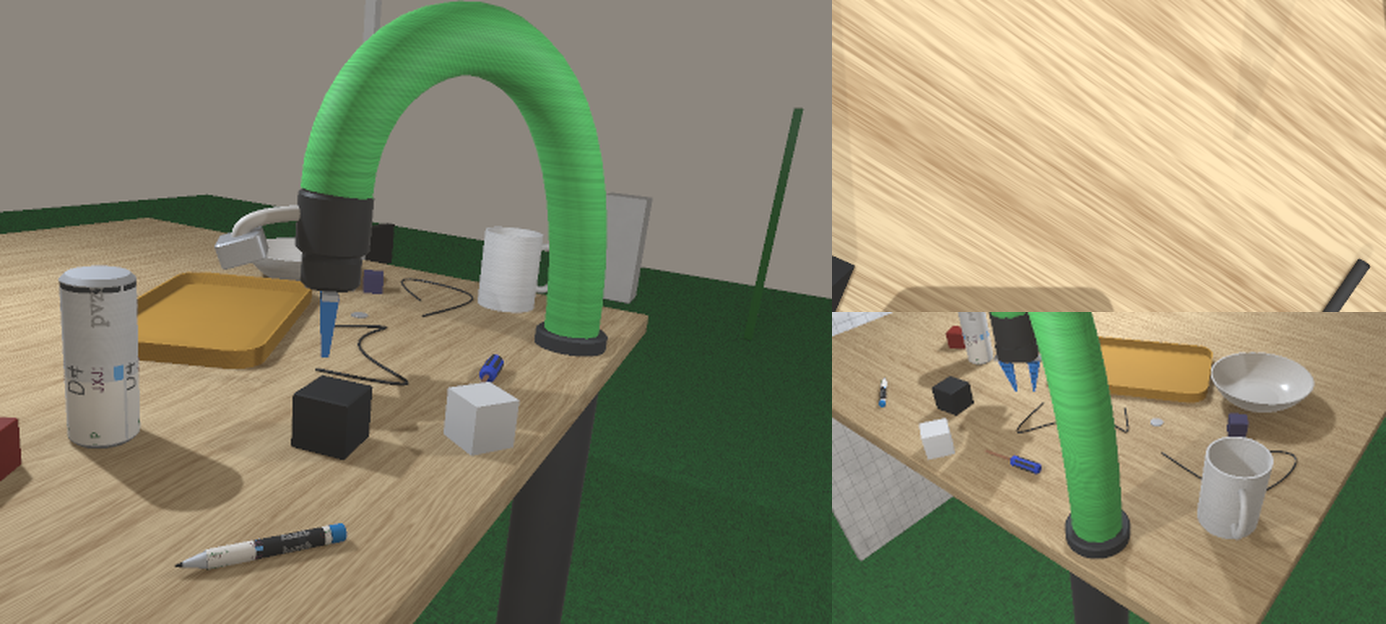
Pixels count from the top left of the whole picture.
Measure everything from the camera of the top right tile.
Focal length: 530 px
Q1. Work out how far pixel x=1083, y=136 is from the camera's viewpoint. Report lengths in cm.
A1. Roughly 13.1 centimeters.

Q2. Determine the distance from pixel x=1176, y=259 to pixel x=1269, y=307. Report lengths in cm.
A2. Roughly 2.9 centimeters.

Q3. Camera distance of pixel x=1269, y=307, in cm?
A3. Roughly 14.0 centimeters.

Q4. If I'm looking through this camera, how far away is pixel x=849, y=72, in cm?
A4. Roughly 13.1 centimeters.

Q5. i need the depth for pixel x=1053, y=266
Report lengths in cm.
A5. Roughly 14.2 centimeters.

